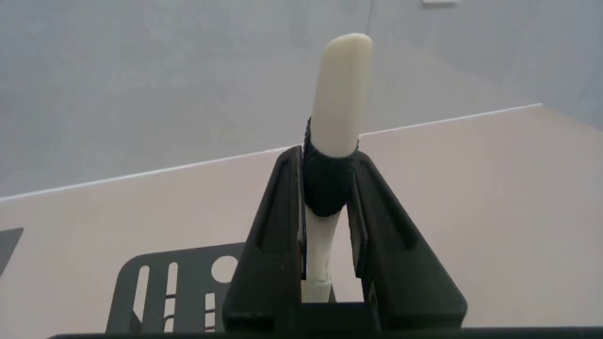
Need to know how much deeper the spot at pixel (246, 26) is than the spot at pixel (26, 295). 12.9 cm
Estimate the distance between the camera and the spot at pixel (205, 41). 45.1 cm
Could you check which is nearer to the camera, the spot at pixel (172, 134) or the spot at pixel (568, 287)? the spot at pixel (568, 287)
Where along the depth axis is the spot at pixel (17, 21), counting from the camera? 36.2 cm
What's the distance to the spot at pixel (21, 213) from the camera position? 43.2 cm
